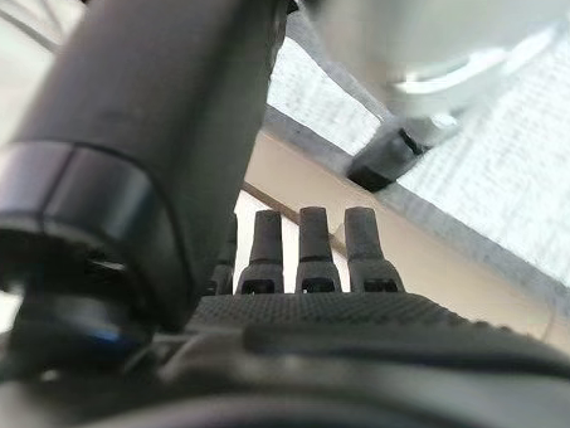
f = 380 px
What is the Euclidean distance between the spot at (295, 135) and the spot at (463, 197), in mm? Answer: 297 mm
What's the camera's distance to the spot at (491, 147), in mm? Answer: 616 mm
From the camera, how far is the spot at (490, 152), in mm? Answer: 618 mm
